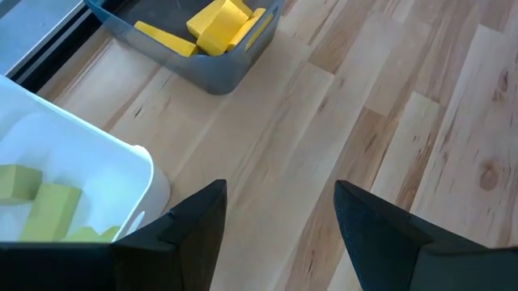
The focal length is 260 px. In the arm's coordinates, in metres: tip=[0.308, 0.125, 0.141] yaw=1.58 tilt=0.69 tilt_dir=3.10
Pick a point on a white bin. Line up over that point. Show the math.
White bin: pixel (98, 173)
Where the gripper would land: (265, 219)
Offset right in the picture ≈ -0.164 m
Offset up in the picture ≈ 0.044 m
Picture right, in the arm's axes = (cos(yaw), sin(yaw)) = (cos(1.58), sin(1.58)) = (-0.009, 1.000)
Picture up, in the arm's axes = (-sin(yaw), cos(yaw)) = (-1.000, -0.009)
Move = offset right × picture right + offset up × picture up = -0.164 × (-0.009, 1.000) + 0.044 × (-1.000, -0.009) = (-0.043, -0.164) m
New position = tip + move = (0.308, 0.125) + (-0.043, -0.164) = (0.265, -0.039) m
Length of the move = √((-0.043)² + (-0.164)²) = 0.170 m
Lined up to begin with (within 0.02 m)? 0.170 ≥ 0.02, so no
